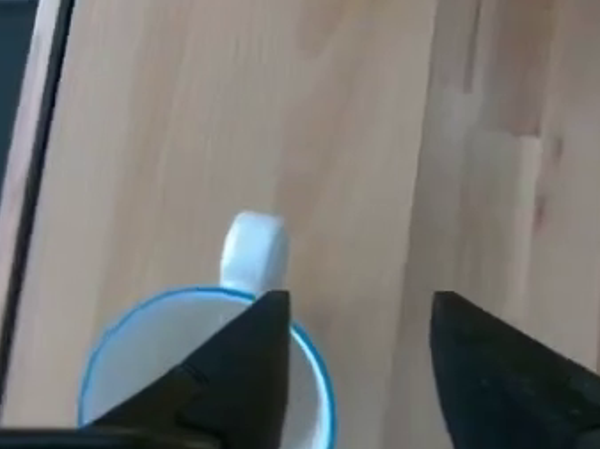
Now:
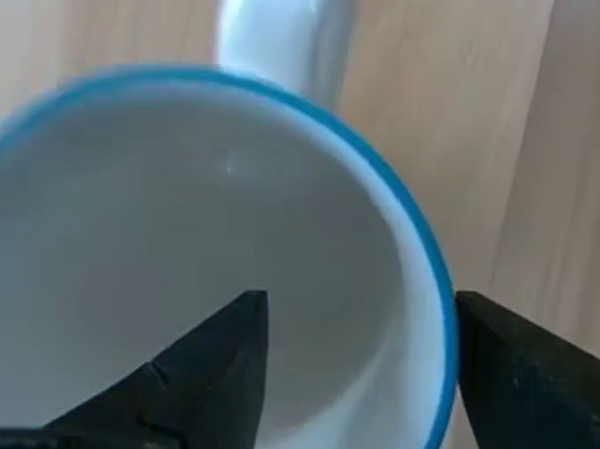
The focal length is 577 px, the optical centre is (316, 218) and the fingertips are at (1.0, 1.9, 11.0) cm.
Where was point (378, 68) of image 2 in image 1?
[309, 253]
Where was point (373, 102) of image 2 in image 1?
[306, 271]
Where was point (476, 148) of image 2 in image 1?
[371, 299]
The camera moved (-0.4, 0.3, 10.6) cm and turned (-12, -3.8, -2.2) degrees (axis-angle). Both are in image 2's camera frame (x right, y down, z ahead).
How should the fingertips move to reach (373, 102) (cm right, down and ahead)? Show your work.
Same point in image 1: (306, 271)
Lens distortion: small
With the camera's turn undone = (306, 271) rotated by (12, 3.8, 2.2) degrees = (345, 150)
Disparity in y = 150 - 102 = 48 px
Pixels from centre = 150 - 218 = -68 px
Depth = (focal length * move down - pixels from centre * move ahead) / disparity = (577 * 0.3 - (-68) * 10.6) / 48 = (173.1 - (-720.8)) / 48 = 893.9 / 48 = 18.6 cm
Right of the camera = (x - centre x) * depth / focal length = (373 - 316) * 18.6 / 577 = 1.8 cm
Down from the camera = (y - centre y) * depth / focal length = (102 - 218) * 18.6 / 577 = -3.7 cm
From the fingertips = (right, down, depth) - fingertips = (1.8, -3.7, 18.6) - (1.0, 1.9, 11.0) = (0.8, -5.6, 7.6) cm
Between the fingers? no
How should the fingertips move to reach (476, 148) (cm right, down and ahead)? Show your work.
Same point in image 1: (371, 299)
Lens distortion: small
With the camera's turn undone = (371, 299) rotated by (12, 3.8, 2.2) degrees = (409, 181)
Disparity in x = 409 - 476 = -67 px
Pixels from centre = 409 - 316 = 93 px
Depth = (focal length * move right - pixels from centre * move ahead) / disparity = (577 * (-0.4) - 93 * 10.6) / (-67) = (-230.8 - 985.8) / (-67) = -1216.6 / (-67) = 18.2 cm
Right of the camera = (x - centre x) * depth / focal length = (476 - 316) * 18.2 / 577 = 5.0 cm
Down from the camera = (y - centre y) * depth / focal length = (148 - 218) * 18.2 / 577 = -2.2 cm
From the fingertips = (right, down, depth) - fingertips = (5.0, -2.2, 18.2) - (1.0, 1.9, 11.0) = (4.0, -4.1, 7.2) cm
Between the fingers? no
